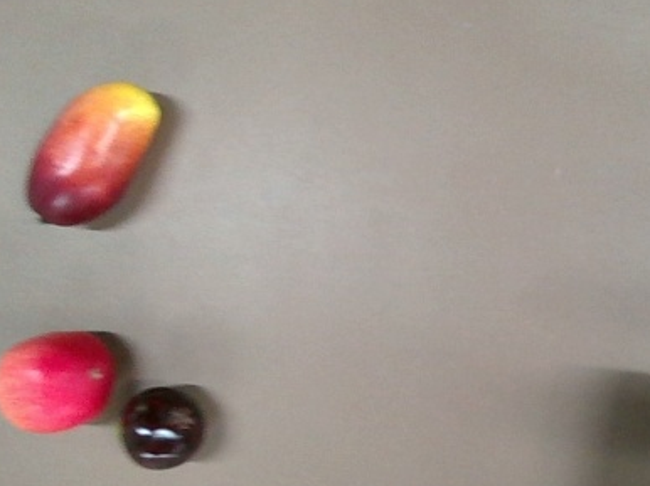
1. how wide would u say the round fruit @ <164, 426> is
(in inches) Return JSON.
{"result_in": 2.2}
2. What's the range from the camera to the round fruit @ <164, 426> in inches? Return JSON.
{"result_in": 18.4}
